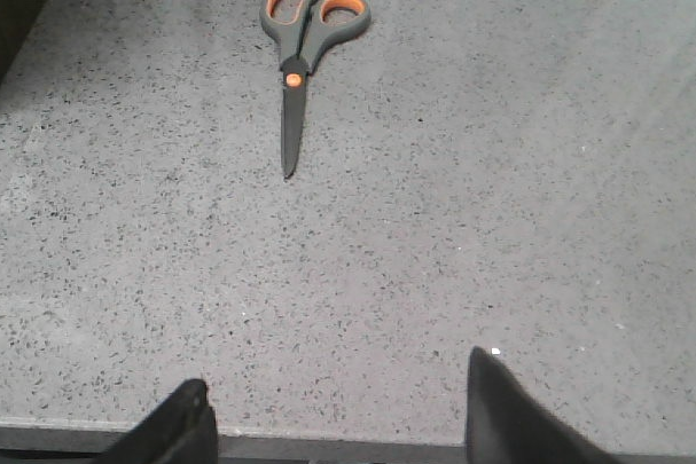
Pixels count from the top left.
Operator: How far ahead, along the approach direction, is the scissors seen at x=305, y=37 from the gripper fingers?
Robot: Measured along the approach axis, the fingertips are short of the scissors seen at x=305, y=37 by 13.2in.
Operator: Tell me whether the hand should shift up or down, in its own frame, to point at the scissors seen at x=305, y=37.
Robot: In the tool frame, the vertical direction toward the scissors seen at x=305, y=37 is up.
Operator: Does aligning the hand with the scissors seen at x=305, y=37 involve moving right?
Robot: Nope.
